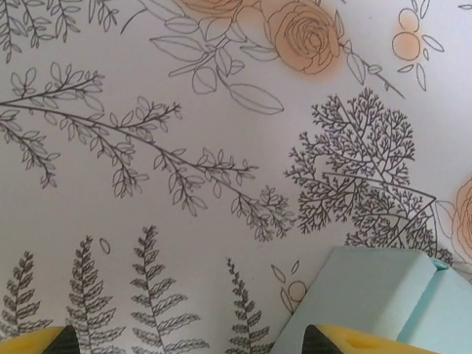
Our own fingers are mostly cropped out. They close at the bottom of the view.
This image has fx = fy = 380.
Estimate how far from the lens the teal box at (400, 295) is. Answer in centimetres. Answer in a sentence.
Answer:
It's roughly 10.2 cm from the lens.
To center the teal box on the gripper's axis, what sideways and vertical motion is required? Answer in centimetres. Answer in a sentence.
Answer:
Slide 5.7 cm to the right and 0.5 cm up.
